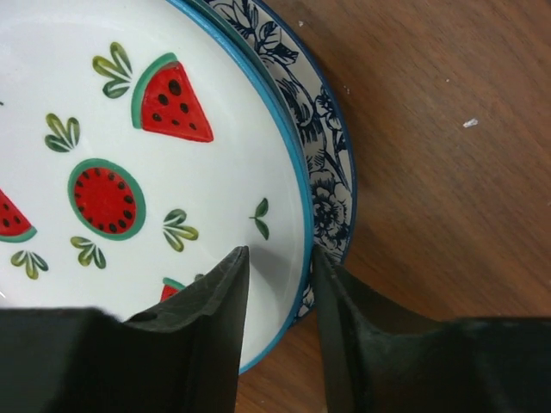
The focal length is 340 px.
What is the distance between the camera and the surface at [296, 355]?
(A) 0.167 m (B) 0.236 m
B
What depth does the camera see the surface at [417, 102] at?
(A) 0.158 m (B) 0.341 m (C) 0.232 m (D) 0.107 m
A
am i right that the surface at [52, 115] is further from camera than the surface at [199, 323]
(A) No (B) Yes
B
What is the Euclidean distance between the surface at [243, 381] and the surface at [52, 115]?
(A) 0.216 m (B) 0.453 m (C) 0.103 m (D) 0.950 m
A
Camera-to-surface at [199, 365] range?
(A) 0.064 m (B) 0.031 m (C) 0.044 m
A
